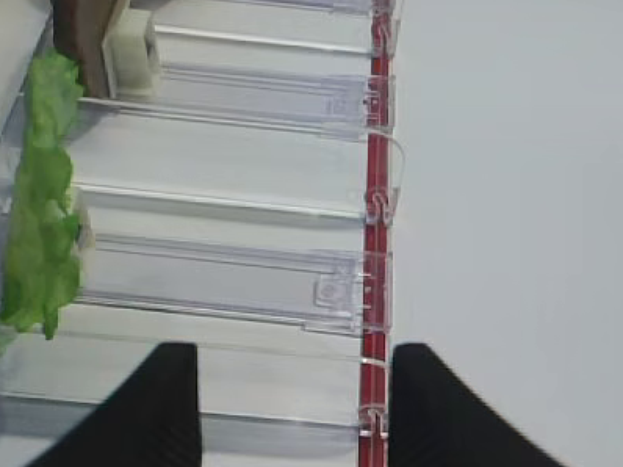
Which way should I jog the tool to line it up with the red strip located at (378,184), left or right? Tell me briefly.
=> Right, that's it.
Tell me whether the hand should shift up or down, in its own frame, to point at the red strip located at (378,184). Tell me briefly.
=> Move down.
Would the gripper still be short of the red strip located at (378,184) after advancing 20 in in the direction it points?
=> no
